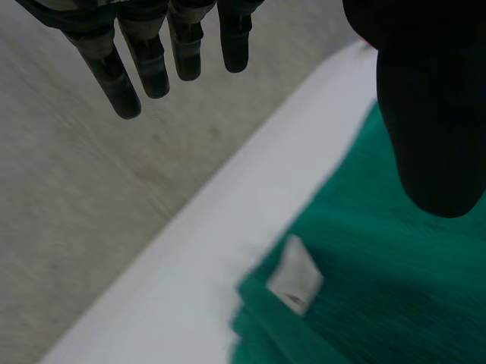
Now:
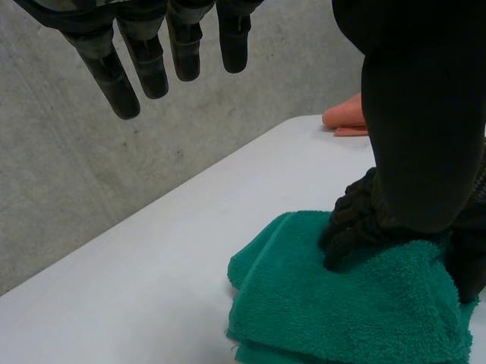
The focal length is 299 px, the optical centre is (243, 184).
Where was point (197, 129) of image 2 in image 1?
[225, 100]
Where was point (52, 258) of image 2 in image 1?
[119, 267]
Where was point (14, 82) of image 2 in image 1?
[33, 102]
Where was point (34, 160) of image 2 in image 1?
[74, 174]
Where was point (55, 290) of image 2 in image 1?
[125, 295]
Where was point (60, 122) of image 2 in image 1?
[87, 130]
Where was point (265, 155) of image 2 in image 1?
[306, 100]
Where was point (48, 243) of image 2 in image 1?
[111, 253]
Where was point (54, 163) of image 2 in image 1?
[93, 172]
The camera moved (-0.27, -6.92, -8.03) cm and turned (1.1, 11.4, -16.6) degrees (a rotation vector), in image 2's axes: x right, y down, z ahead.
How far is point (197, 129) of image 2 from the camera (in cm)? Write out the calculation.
Match in image 1: (225, 100)
Lens distortion: small
Corrected for the turn = (225, 100) rotated by (-1.1, -11.4, 16.6) degrees = (190, 94)
Shift in y = 94 - 129 = -35 px
Pixels from centre = 94 - 184 = -90 px
Depth = (focal length · move down - pixels from centre · move ahead) / shift = (299 · (-6.92) - (-90) · (-8.03)) / (-35) = (-2069.08 - 722.7) / (-35) = -2791.78 / (-35) = 79.8 cm
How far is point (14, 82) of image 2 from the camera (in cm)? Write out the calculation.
Match in image 1: (33, 102)
Lens distortion: small
Corrected for the turn = (33, 102) rotated by (-1.1, -11.4, 16.6) degrees = (-29, 19)
Shift in y = 19 - 82 = -63 px
Pixels from centre = 19 - 184 = -165 px
Depth = (focal length · move down - pixels from centre · move ahead) / shift = (299 · (-6.92) - (-165) · (-8.03)) / (-63) = (-2069.08 - 1324.95) / (-63) = -3394.03 / (-63) = 53.9 cm
